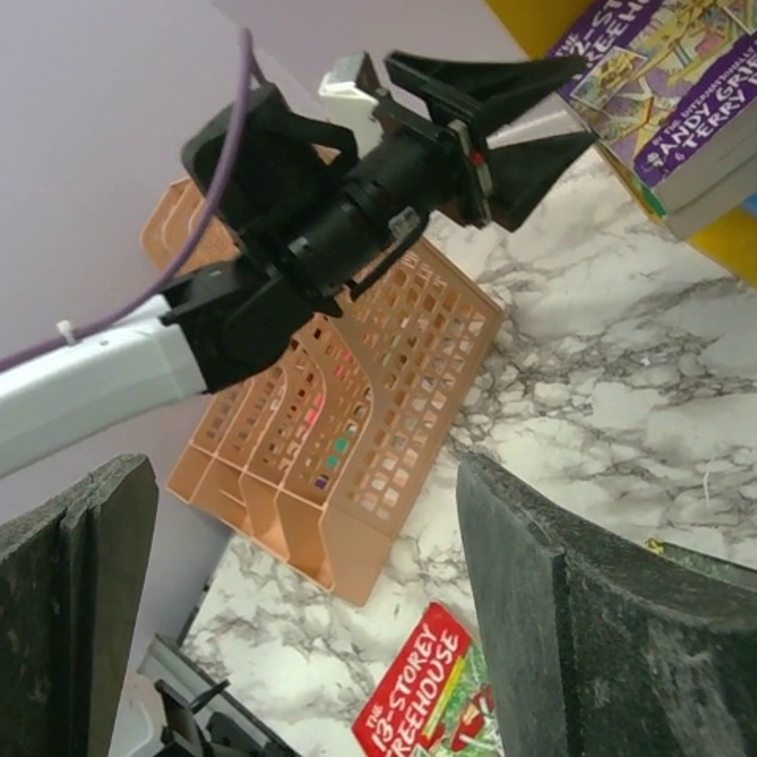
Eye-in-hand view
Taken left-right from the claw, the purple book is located 8 inches right.
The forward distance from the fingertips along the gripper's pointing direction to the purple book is 12 inches.
